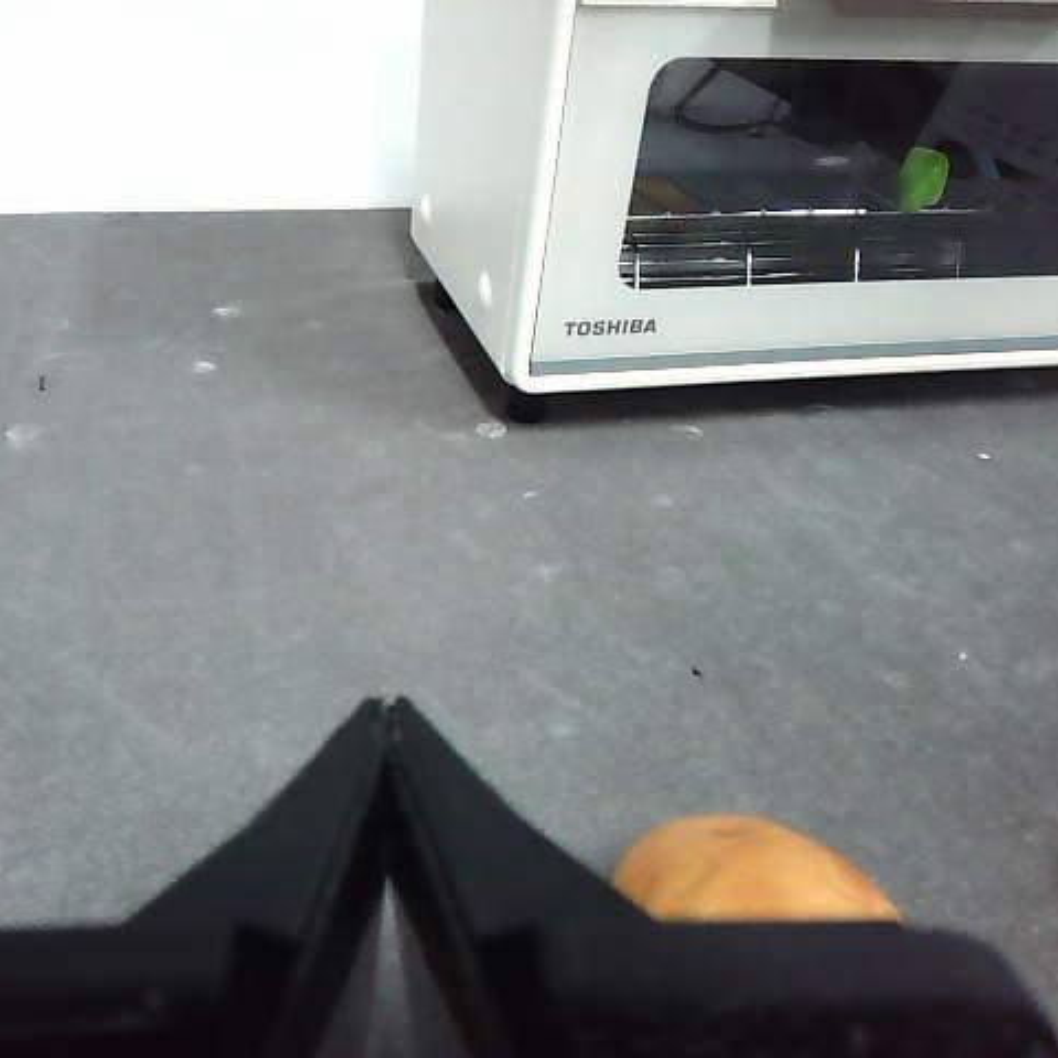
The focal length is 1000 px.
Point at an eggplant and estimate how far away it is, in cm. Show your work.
Pixel: (922, 177)
Endpoints: (924, 148), (924, 208)
Span in pixels = 208 - 148 = 60 px
Real span ~ 2.4 cm
Depth = focal length * real span / span in pixels = 1000 * 2.4 / 60 = 40.0 cm
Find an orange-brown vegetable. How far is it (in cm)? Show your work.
Pixel: (754, 871)
Endpoints: (616, 867), (858, 867)
Span in pixels = 858 - 616 = 242 px
Real span ~ 4.6 cm
Depth = focal length * real span / span in pixels = 1000 * 4.6 / 242 = 19.0 cm
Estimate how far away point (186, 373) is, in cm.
49.6
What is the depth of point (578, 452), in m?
0.442
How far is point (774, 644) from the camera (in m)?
0.337
